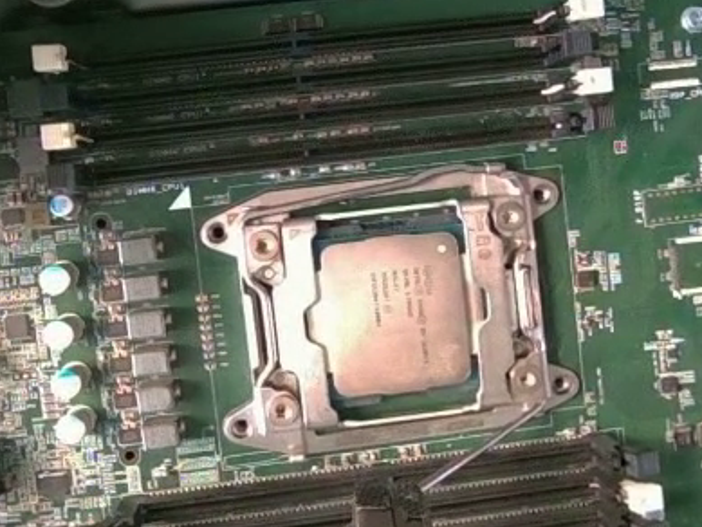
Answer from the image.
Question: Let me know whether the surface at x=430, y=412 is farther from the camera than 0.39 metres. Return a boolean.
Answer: False

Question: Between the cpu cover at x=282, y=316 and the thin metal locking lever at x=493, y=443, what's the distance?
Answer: 0.072 metres.

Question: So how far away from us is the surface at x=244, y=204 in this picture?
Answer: 0.201 metres.

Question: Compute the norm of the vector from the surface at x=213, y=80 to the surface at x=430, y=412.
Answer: 0.113 metres.

